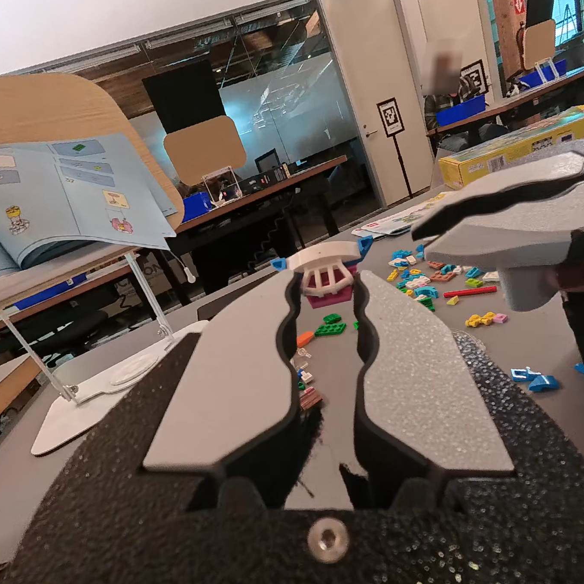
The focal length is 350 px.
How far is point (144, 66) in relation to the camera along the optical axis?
3619 millimetres

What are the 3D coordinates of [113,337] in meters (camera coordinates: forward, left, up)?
(3.687, 1.754, -0.468)

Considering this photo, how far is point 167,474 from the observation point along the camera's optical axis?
0.209 ft

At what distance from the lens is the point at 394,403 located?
72 mm

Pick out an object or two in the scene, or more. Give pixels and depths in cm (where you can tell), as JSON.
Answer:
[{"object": "open instruction booklet", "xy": [46, 191], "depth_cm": 38.8}, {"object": "yellow box", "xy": [528, 150]}]

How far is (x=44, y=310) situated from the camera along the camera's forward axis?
1669 millimetres

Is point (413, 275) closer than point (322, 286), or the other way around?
point (322, 286)

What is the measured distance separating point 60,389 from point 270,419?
18.40 inches

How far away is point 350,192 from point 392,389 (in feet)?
14.778

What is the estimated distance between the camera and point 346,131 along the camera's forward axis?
4.130m

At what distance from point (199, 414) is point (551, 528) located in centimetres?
6.5

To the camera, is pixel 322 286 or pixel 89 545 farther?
pixel 322 286

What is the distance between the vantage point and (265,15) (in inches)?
144.93

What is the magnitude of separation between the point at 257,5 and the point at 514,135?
3.941 metres

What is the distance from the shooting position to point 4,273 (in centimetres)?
37.6

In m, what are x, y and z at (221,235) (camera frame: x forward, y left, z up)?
(1.791, 0.332, 0.279)

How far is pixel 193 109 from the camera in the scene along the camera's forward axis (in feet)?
5.270
